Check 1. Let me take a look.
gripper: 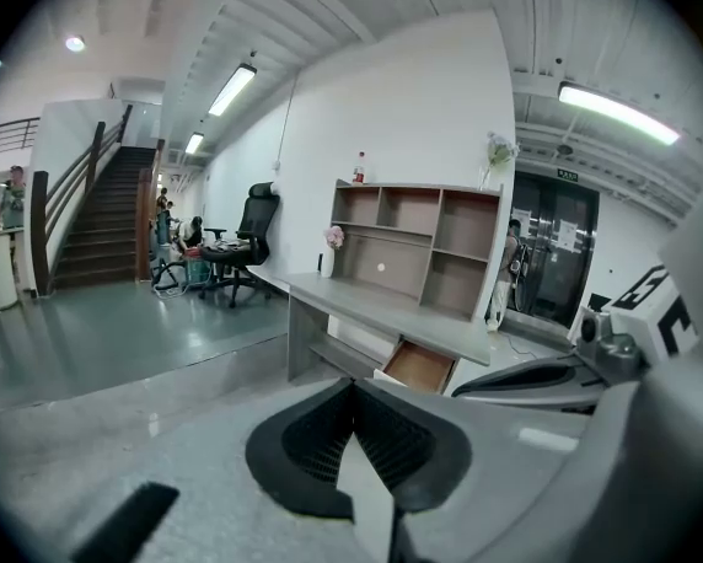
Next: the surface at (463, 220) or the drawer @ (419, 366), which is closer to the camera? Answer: The drawer @ (419, 366)
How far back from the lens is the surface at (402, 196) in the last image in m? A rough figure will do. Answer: Approximately 1.0m
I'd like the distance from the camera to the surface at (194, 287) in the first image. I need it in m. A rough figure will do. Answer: Approximately 1.6m
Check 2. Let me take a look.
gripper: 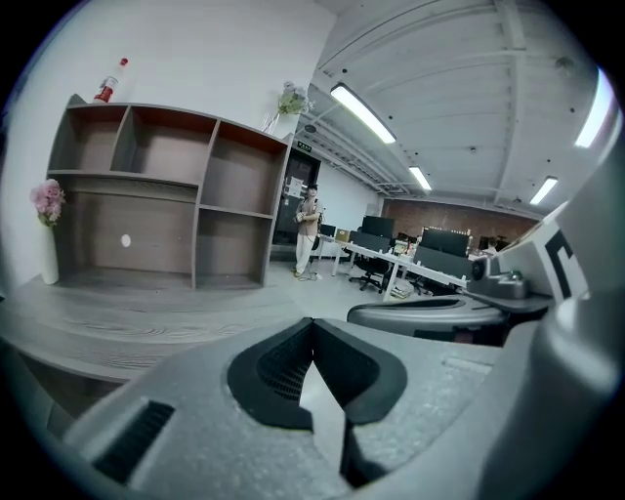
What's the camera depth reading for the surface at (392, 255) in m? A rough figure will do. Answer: Approximately 2.1m
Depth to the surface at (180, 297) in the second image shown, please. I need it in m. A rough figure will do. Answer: Approximately 0.3m
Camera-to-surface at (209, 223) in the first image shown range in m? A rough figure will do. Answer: Approximately 3.2m
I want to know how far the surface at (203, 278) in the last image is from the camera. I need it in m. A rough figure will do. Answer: Approximately 0.5m
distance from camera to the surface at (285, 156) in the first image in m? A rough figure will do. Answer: Approximately 1.6m
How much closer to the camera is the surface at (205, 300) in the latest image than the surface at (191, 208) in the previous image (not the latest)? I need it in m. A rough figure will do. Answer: 3.2m
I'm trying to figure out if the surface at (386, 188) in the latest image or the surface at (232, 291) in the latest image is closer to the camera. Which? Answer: The surface at (232, 291) in the latest image
